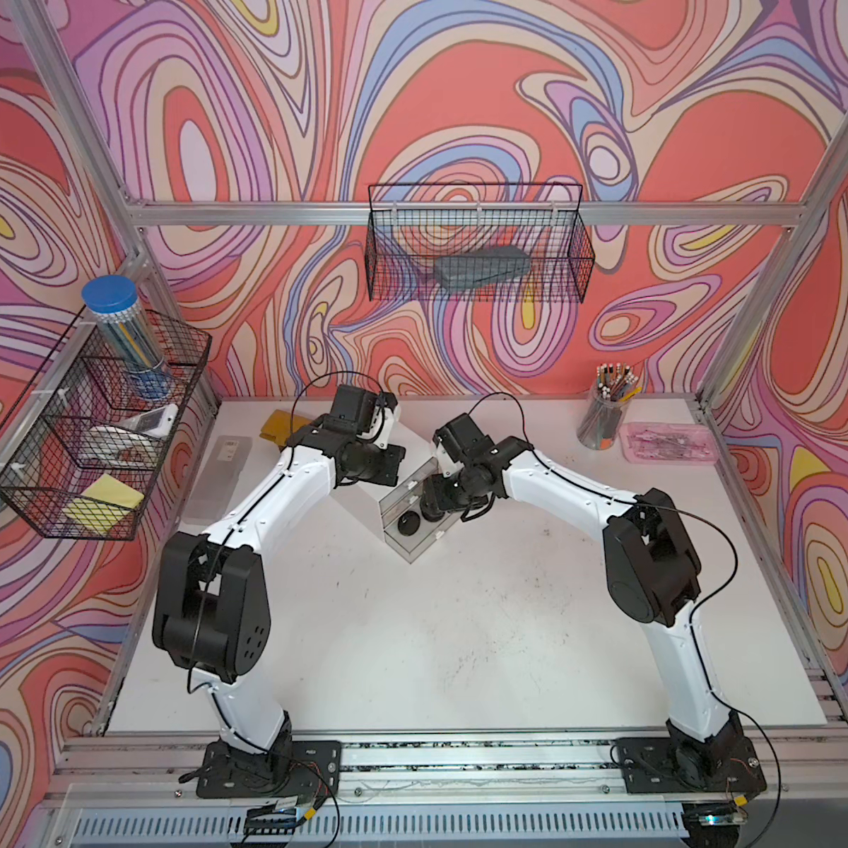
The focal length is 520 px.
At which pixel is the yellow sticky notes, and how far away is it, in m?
(106, 502), 0.637 m
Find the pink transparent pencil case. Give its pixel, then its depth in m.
(642, 443), 1.133 m
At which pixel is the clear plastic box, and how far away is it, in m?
(230, 453), 1.090 m
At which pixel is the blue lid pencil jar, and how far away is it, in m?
(114, 302), 0.711 m
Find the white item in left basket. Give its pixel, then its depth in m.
(158, 422), 0.742 m
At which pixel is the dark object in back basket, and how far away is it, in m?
(497, 261), 0.892 m
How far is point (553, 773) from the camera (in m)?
0.759
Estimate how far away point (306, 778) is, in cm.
73.5
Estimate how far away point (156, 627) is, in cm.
48.7
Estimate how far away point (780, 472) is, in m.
1.010
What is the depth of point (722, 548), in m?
0.541
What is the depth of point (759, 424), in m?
1.079
